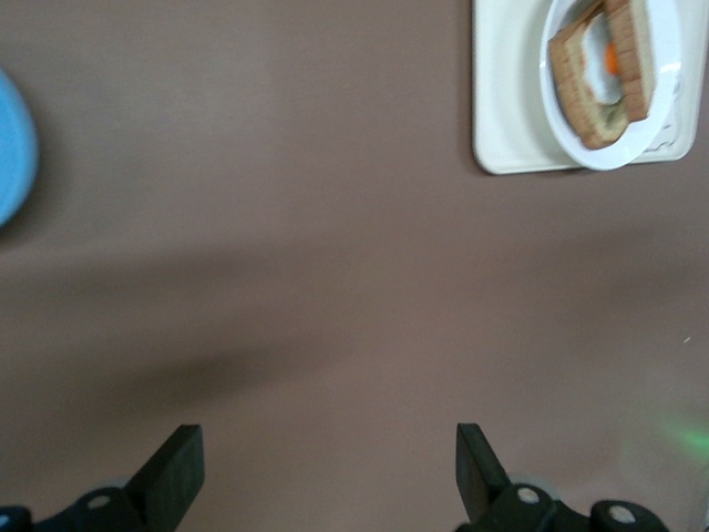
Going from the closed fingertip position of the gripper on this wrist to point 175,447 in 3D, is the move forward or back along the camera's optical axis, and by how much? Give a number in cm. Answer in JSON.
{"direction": "back", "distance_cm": 3.2}

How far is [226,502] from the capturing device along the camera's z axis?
399 mm

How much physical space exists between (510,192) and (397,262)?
161 mm

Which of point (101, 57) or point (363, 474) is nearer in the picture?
point (101, 57)

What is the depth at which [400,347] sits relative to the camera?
0.452 meters

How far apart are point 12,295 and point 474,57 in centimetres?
44.4

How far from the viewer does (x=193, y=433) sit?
14.3 centimetres

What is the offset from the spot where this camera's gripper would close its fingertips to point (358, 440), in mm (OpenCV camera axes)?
(11, 116, 287)

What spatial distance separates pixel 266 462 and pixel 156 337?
163mm

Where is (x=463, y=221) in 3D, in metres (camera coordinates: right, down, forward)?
(0.112, -0.053, 0.457)

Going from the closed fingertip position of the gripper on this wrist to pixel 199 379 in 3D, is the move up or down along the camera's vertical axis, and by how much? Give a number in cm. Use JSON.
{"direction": "down", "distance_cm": 3.1}

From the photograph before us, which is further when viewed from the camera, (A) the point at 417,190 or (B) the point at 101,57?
(A) the point at 417,190

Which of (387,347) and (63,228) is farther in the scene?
(387,347)

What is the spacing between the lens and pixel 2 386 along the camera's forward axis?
1.006 feet

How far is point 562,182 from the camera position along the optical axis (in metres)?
0.512

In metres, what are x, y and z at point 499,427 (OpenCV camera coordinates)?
(0.177, 0.197, 0.538)

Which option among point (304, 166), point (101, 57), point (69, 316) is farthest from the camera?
point (304, 166)

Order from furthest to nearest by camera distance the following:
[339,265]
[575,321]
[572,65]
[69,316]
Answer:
[575,321], [572,65], [339,265], [69,316]

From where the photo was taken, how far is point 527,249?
50.6 centimetres

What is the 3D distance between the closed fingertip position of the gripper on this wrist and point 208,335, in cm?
23.1

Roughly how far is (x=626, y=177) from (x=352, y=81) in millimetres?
406

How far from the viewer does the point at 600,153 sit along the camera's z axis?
0.498m

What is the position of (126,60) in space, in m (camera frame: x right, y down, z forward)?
(-0.164, -0.150, 0.302)

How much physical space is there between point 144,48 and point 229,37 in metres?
0.062

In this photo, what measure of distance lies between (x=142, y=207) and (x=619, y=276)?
590 millimetres

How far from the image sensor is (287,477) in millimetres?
422

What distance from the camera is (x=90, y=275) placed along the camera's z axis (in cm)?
31.7
